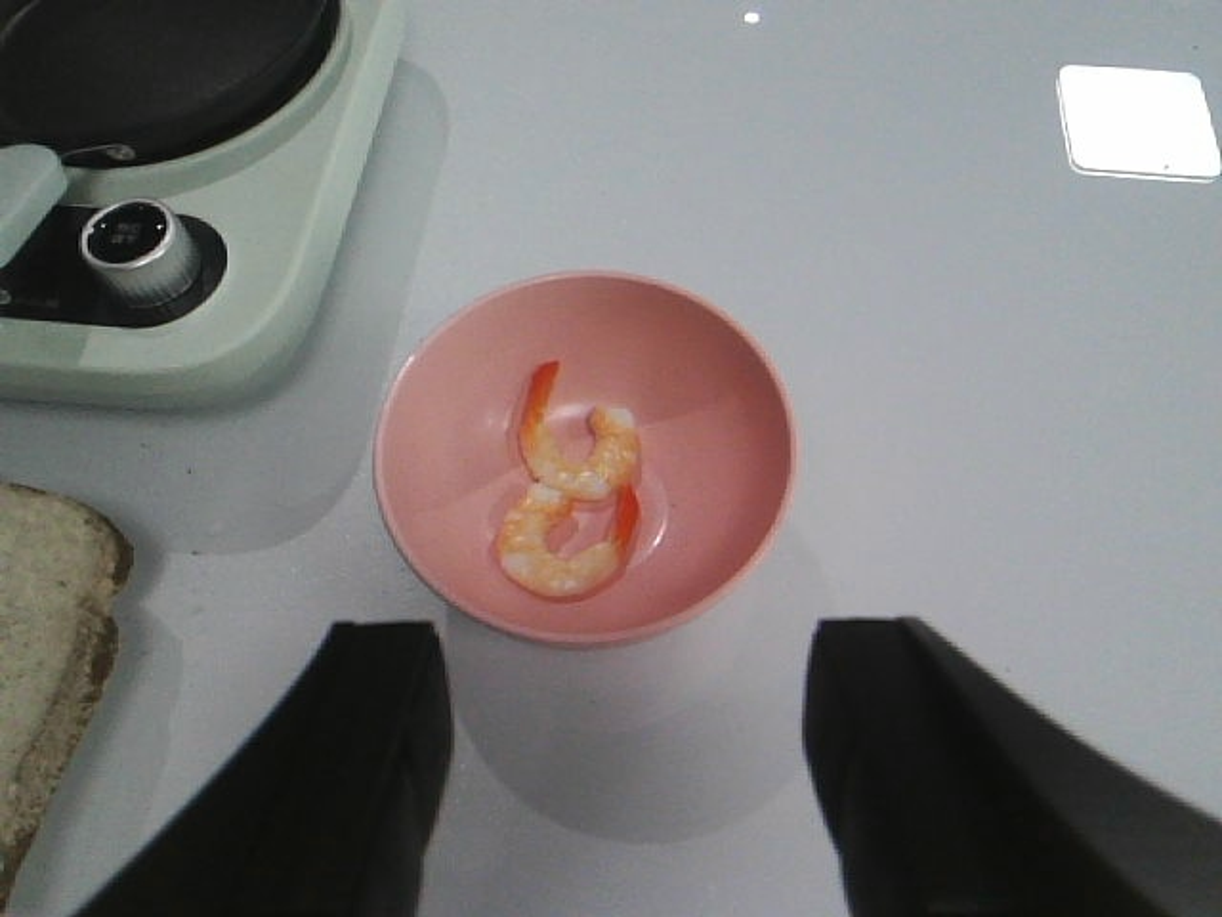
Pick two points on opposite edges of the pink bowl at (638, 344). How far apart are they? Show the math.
Real size ≈ 13.3 cm
Edge pixels: (375, 458), (793, 458)
Size in the image = 793 − 375 = 418 px
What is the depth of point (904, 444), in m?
0.368
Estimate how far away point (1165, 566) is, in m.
0.342
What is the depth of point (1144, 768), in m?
0.307
